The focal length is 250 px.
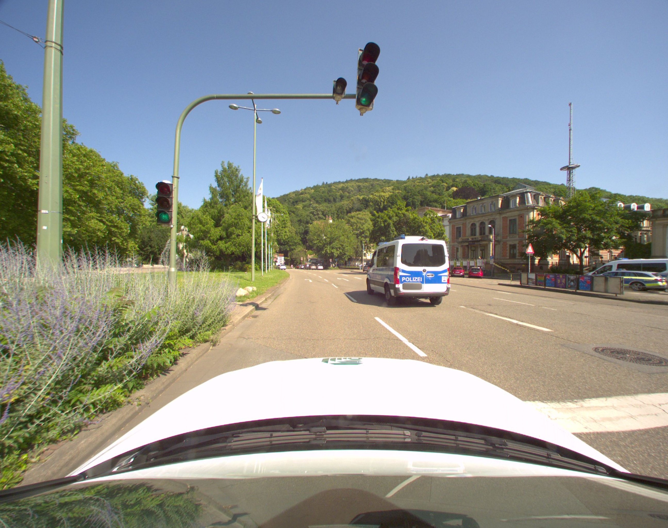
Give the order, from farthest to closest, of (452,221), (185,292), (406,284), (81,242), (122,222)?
(452,221), (122,222), (81,242), (406,284), (185,292)

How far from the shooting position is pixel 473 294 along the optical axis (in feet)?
42.6

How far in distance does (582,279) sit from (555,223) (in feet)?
63.6

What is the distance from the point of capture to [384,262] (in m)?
9.45

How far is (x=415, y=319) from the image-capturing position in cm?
759

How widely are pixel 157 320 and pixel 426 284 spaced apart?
7.12 m

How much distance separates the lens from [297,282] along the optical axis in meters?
20.1

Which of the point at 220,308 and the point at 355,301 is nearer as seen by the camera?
the point at 220,308

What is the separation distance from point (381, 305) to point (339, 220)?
220 ft

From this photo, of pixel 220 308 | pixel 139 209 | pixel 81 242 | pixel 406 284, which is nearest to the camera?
pixel 220 308

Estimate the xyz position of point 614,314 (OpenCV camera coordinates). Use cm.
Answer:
(910, 168, 825)

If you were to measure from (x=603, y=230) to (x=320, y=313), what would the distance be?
36.2 m

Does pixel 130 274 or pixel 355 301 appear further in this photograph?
pixel 355 301

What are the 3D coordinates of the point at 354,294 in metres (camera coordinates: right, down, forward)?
(0.76, 1.53, 12.09)

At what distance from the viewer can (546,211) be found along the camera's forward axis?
31.9 m

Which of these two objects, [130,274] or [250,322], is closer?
[130,274]

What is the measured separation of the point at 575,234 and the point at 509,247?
13025 mm

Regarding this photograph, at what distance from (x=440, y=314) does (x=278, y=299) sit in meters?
6.67

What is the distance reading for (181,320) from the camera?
12.6 feet

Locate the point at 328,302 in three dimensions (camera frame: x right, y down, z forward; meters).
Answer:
(-0.40, 1.55, 9.86)

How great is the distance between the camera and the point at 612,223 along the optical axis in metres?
27.8

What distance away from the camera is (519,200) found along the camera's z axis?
40.5m

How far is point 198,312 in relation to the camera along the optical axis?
445 cm
